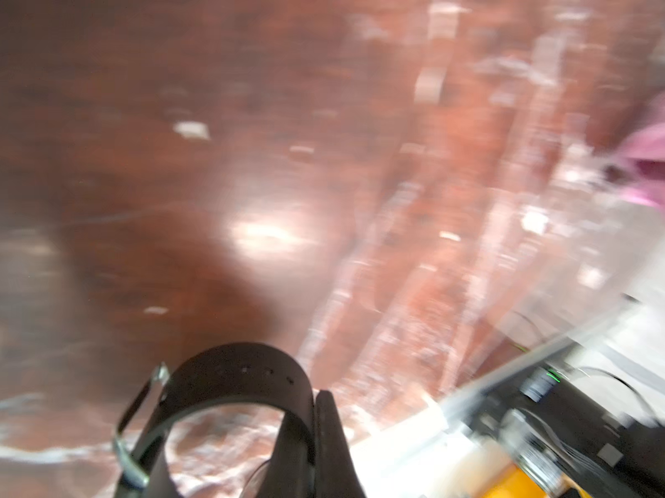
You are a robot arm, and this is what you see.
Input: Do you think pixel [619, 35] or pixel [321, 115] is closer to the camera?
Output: pixel [321, 115]
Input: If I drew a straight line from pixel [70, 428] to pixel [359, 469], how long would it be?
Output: 20.2 cm
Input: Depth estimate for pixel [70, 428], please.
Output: 8.0 cm
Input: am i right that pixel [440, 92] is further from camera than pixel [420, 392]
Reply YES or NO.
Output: NO
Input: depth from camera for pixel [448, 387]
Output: 23.7 cm
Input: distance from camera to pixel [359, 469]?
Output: 21.8 cm
